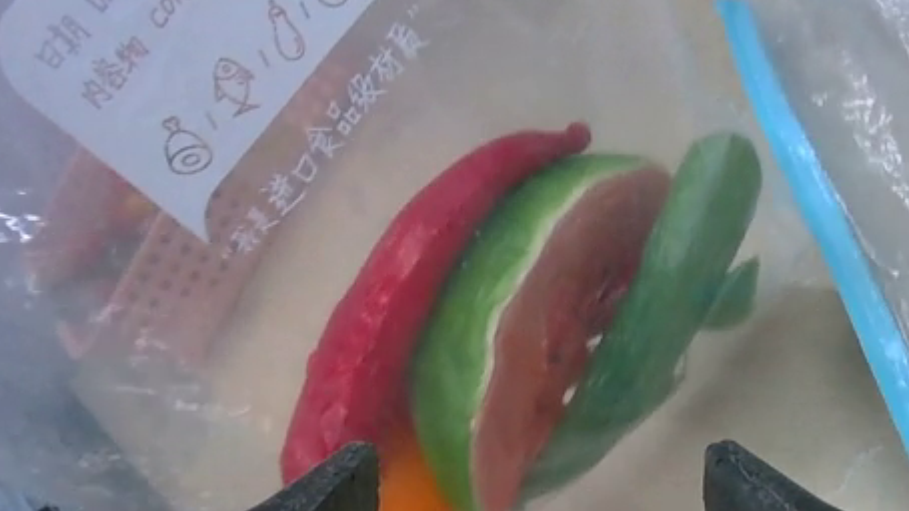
[request] If the wrist camera rolled 180 degrees about its lens axis, on which side of the red chili @ (353, 393) would the watermelon slice @ (539, 283) appear, right or left?
[reply] left
[request] If the watermelon slice @ (539, 283) slides right in the image, does the sideways gap between it and the red chili @ (353, 393) get smaller?
[reply] no
